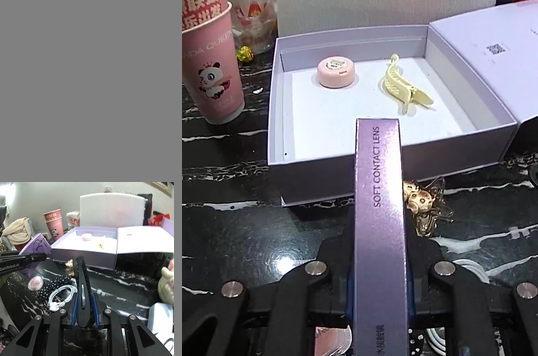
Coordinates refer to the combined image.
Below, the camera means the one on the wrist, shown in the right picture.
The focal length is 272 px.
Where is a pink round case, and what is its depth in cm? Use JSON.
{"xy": [335, 72], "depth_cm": 32.8}
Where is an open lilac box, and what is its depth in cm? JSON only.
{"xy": [290, 134], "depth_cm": 28.3}
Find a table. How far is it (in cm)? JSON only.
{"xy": [210, 223], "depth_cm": 21.0}
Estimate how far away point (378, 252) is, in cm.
7.4
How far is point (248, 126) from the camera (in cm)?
29.5
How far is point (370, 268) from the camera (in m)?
0.07
